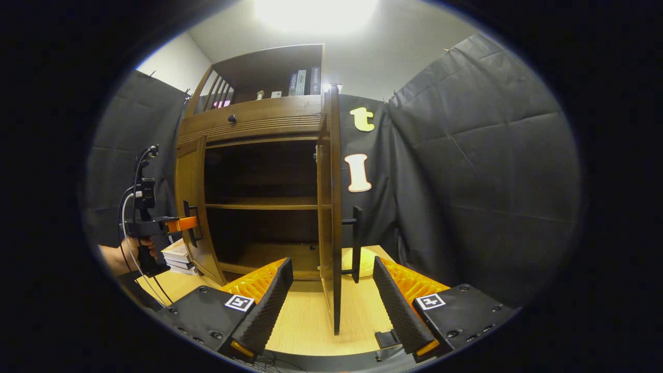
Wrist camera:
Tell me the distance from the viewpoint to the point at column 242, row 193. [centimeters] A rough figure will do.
73cm.
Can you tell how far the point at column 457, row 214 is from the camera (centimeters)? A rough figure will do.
60cm.
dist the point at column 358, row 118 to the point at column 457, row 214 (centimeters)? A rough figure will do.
114cm.
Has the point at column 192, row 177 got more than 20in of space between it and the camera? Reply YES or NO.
NO.
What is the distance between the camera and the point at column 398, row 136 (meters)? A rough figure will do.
1.16m.
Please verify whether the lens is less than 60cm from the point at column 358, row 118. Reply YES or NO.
NO.
